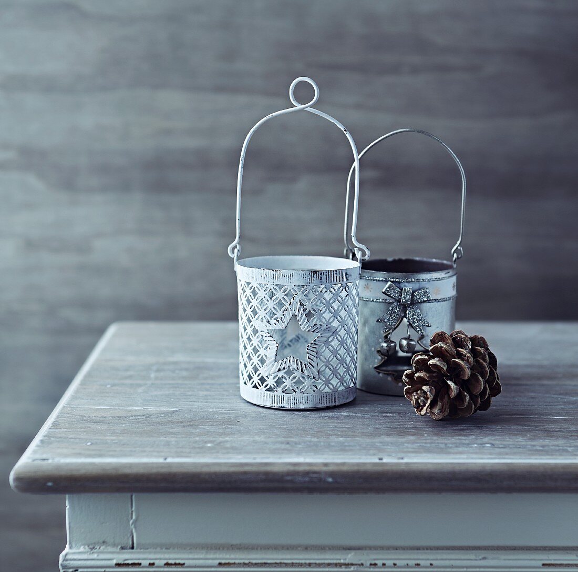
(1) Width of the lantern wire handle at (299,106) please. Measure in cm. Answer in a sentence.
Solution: The real width of the lantern wire handle at (299,106) is roughly 7.8 centimeters.
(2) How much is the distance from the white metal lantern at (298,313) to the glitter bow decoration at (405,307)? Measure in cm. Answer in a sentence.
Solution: The direct distance between the white metal lantern at (298,313) and the glitter bow decoration at (405,307) works out to 7.7 centimeters.
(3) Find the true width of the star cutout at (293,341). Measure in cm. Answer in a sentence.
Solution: Edge to edge, the star cutout at (293,341) spans 4.5 centimeters.
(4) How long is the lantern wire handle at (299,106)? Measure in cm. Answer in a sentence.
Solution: Physically, the lantern wire handle at (299,106) is about 12.3 centimeters in length.
